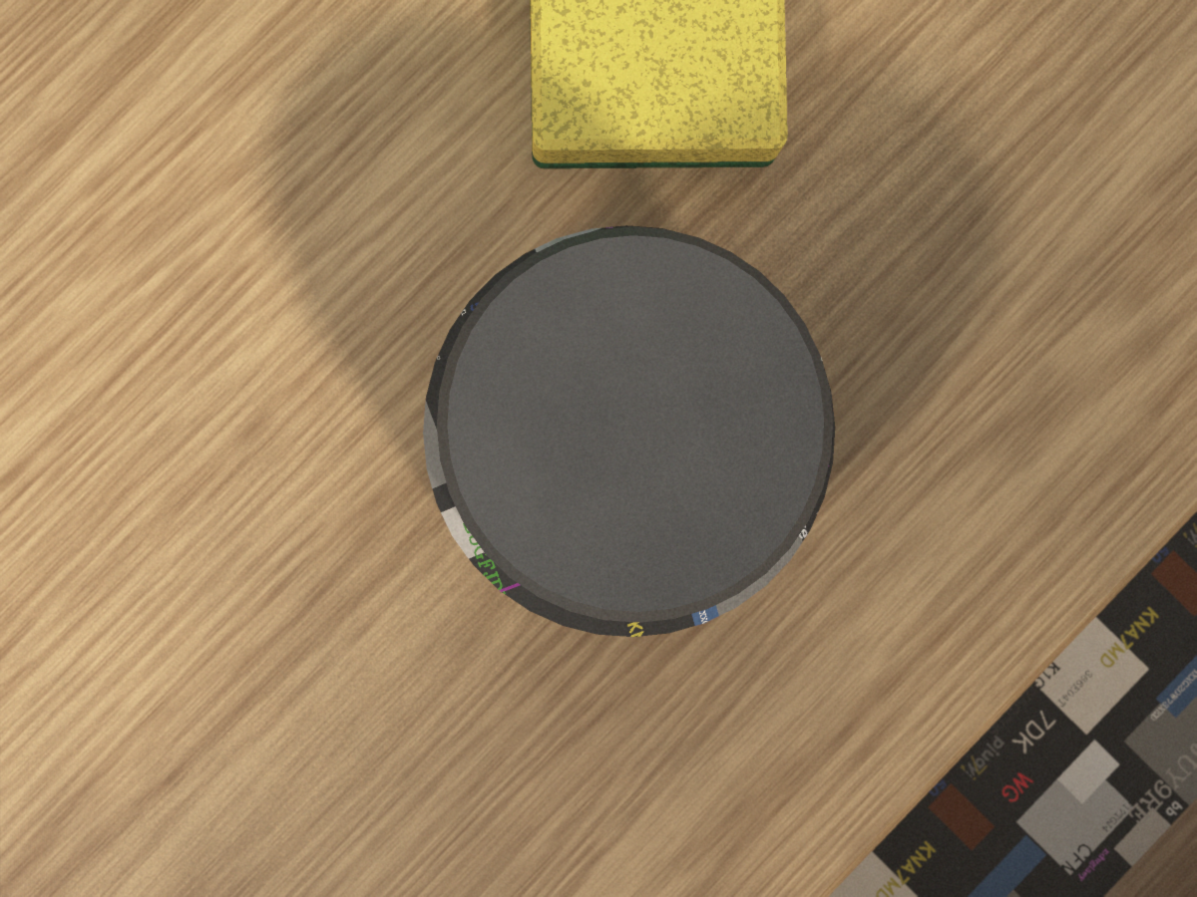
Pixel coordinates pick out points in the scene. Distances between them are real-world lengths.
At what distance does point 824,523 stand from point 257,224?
5.81 inches

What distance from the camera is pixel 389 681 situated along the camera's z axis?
0.481m

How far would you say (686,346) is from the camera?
0.392 m

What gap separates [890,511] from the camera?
48.8 centimetres

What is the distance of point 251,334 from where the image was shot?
0.484 metres

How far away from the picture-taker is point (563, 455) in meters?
0.390

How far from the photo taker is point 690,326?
393 mm

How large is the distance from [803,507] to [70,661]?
0.602 feet

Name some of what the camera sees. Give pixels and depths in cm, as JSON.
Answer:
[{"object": "jar", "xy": [628, 431], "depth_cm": 39.1}]

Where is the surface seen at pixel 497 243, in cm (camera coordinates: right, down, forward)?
(-2.3, -4.7, 48.8)

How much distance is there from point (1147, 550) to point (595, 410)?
0.165 metres

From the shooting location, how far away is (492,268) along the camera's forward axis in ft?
1.598

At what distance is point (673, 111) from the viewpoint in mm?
466

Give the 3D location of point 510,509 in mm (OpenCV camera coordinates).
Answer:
(-16, 11, 389)

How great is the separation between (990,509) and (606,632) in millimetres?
122

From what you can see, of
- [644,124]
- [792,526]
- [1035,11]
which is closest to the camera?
[792,526]

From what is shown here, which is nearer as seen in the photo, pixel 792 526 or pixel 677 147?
pixel 792 526
